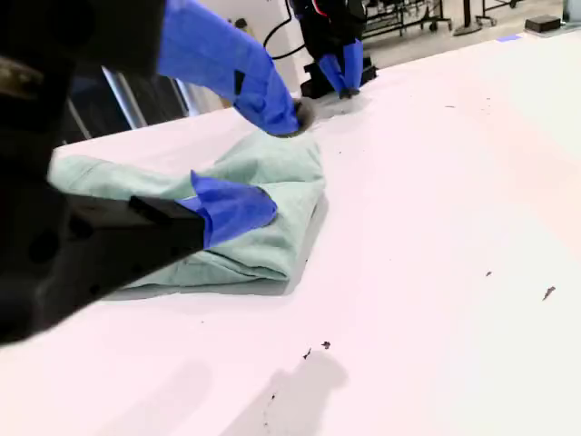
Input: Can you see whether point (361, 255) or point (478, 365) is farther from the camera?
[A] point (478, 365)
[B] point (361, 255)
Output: [B] point (361, 255)
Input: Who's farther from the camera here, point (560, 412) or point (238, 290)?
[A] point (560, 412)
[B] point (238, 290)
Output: [B] point (238, 290)
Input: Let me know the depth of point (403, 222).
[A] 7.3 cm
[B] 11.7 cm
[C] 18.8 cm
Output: [C] 18.8 cm
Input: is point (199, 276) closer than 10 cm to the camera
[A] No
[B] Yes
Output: [A] No
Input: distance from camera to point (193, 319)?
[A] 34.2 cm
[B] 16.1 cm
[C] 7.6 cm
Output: [B] 16.1 cm
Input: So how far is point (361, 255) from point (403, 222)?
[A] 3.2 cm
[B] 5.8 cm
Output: [A] 3.2 cm
